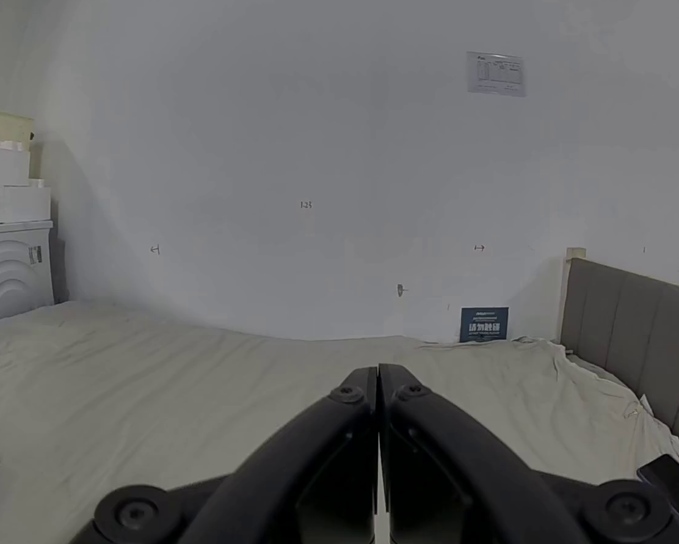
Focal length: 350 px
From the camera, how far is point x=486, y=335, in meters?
The depth is 1.182 meters.
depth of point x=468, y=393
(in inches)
31.2 inches or so.
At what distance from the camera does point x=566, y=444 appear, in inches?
Estimated at 20.8 inches.
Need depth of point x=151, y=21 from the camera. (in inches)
Depth: 45.4 inches.
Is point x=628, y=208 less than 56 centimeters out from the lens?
no
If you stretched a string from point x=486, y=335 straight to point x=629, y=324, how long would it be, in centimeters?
Close to 56.7 centimeters.
